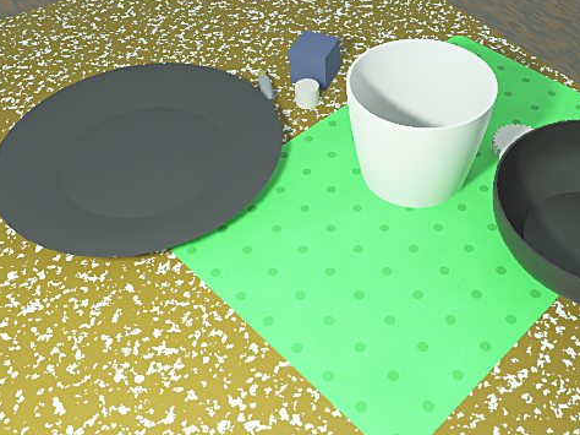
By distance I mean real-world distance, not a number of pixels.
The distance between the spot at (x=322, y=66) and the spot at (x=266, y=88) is 6.2 centimetres.
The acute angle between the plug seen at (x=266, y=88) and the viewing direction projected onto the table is 8°.
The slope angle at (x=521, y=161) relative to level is 70°.
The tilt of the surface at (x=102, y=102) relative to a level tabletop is 17°.
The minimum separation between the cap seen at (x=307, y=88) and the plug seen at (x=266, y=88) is 2.0 centimetres.
